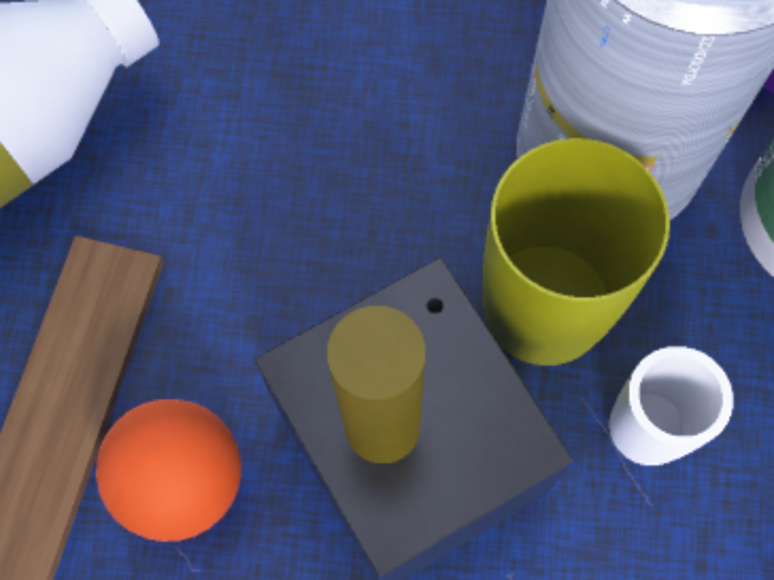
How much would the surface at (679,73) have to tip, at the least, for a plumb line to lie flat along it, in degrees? 0
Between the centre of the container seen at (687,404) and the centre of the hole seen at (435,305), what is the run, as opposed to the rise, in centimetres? 7.5
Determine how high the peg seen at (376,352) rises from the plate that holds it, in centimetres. 6.7
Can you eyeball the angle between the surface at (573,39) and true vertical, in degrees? 0
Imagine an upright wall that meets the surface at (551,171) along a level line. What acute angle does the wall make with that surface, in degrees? 1
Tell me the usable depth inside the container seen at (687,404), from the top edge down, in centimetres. 3.6
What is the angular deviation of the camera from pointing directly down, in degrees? 21
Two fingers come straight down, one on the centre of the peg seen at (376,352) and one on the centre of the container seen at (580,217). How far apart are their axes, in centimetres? 7.7
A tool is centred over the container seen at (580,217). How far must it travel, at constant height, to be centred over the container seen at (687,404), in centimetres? 5.3
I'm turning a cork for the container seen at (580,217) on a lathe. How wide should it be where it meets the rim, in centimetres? 4.6
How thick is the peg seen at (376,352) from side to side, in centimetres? 2.0
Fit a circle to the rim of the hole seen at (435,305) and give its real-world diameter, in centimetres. 0.5
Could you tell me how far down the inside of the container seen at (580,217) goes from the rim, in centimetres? 6.6
